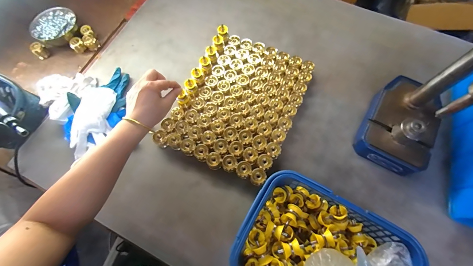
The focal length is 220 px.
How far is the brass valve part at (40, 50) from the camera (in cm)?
58.0
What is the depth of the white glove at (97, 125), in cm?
49.8
